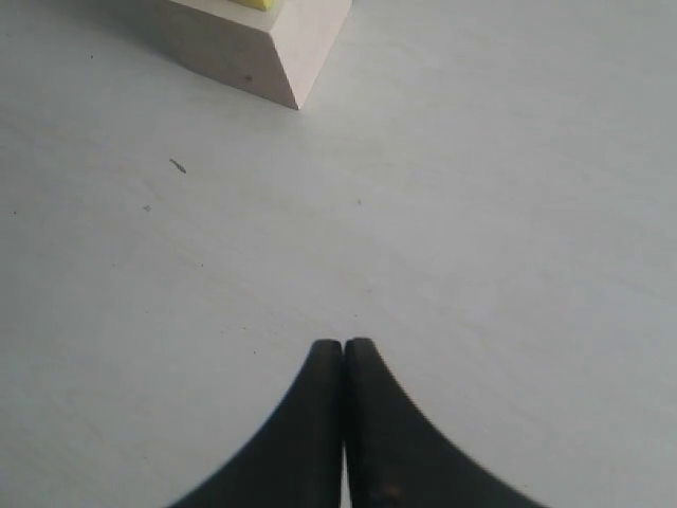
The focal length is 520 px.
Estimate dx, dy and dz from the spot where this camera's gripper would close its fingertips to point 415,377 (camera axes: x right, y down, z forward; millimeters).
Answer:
(41, 43, 162)

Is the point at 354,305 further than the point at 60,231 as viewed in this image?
No

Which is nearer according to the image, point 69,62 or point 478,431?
point 478,431

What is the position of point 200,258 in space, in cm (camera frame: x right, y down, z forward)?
(-8.2, 1.4, 31.3)

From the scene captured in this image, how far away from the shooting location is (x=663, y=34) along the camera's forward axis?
313 millimetres

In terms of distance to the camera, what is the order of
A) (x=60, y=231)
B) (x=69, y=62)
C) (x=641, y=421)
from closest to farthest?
(x=641, y=421), (x=60, y=231), (x=69, y=62)

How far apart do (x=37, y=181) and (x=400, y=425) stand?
334 mm

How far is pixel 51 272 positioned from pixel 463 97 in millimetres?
273

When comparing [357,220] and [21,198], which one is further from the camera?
[21,198]

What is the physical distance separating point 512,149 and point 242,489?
28.1 centimetres

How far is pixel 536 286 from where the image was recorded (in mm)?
287

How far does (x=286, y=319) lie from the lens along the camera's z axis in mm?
298

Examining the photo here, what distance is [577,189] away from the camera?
0.973ft

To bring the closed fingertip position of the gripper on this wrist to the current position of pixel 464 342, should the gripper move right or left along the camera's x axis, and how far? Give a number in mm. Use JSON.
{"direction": "right", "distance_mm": 68}

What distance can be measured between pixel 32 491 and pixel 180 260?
149 mm

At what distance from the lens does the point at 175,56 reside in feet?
1.143

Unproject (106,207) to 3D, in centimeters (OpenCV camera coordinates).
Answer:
(-14.4, -1.7, 32.8)

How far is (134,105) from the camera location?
0.343 meters

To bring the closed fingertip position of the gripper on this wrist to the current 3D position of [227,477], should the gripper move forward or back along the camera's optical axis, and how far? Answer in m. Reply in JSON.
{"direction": "back", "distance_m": 0.054}

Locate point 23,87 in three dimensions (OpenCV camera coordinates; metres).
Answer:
(-0.212, -0.100, 0.357)

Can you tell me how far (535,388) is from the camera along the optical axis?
0.274 metres

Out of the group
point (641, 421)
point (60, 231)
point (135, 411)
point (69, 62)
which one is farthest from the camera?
point (69, 62)

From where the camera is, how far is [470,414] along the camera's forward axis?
0.902 ft

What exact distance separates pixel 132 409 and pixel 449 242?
0.662ft

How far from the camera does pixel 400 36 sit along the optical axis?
33.3cm

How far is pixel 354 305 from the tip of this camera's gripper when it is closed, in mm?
176

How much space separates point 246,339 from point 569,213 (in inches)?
7.69
